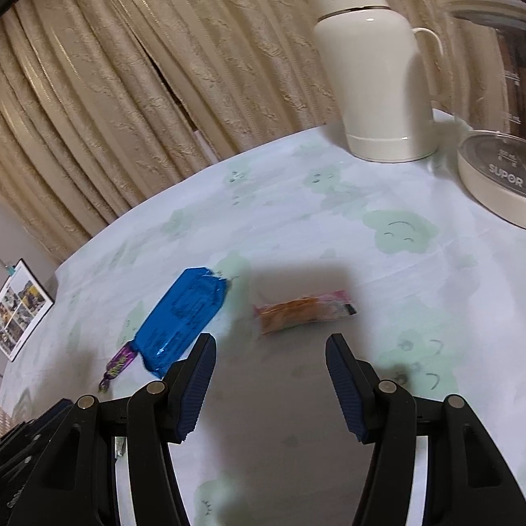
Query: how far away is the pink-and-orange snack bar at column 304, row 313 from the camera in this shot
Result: Roughly 14.9 centimetres from the viewpoint.
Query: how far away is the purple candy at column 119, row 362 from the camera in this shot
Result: Roughly 19.2 centimetres from the viewpoint.
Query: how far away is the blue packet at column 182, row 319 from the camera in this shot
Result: Roughly 17.8 centimetres from the viewpoint.
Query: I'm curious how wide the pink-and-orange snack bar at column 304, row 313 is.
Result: Around 1.7 centimetres, I'd say.
